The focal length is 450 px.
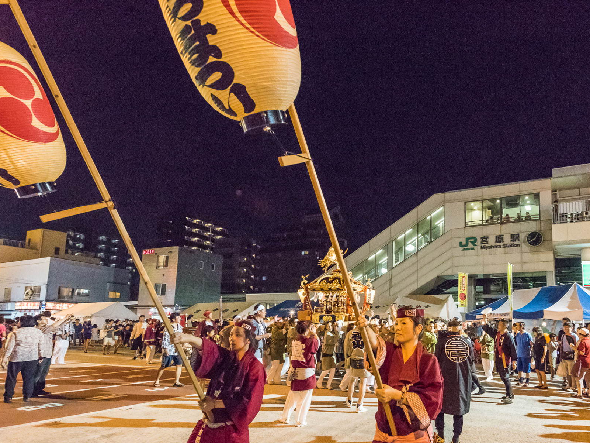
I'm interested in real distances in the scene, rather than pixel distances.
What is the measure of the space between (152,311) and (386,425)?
41.2 m

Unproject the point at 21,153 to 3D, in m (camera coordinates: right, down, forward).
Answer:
(-2.64, -0.65, 4.37)

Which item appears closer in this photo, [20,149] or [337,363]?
[20,149]

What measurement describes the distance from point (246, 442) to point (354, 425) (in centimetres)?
474

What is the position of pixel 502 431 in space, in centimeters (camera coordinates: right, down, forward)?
(351, 354, 756)

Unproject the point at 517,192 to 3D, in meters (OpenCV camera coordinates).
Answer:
(14.39, -1.87, 28.89)

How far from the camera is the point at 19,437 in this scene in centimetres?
639

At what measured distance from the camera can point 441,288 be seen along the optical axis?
3463 cm

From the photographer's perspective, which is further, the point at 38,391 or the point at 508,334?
the point at 508,334

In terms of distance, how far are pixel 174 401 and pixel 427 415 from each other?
737 centimetres

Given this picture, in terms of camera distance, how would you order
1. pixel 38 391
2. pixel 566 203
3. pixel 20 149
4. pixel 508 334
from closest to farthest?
pixel 20 149
pixel 38 391
pixel 508 334
pixel 566 203

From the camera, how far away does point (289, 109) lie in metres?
3.51

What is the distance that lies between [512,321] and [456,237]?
13.2 meters

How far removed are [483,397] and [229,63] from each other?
10867 millimetres

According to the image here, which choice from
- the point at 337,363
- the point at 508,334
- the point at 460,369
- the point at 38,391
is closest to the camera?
the point at 460,369

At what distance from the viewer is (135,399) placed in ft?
31.9

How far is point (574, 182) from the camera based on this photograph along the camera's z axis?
28.1 m

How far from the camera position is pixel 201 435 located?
3.54 metres

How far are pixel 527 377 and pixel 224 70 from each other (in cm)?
1450

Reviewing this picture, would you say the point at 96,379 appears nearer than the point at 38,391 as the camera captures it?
No

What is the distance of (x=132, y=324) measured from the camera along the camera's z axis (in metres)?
27.7

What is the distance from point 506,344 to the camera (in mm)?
12118

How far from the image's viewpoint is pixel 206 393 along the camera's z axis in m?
3.68
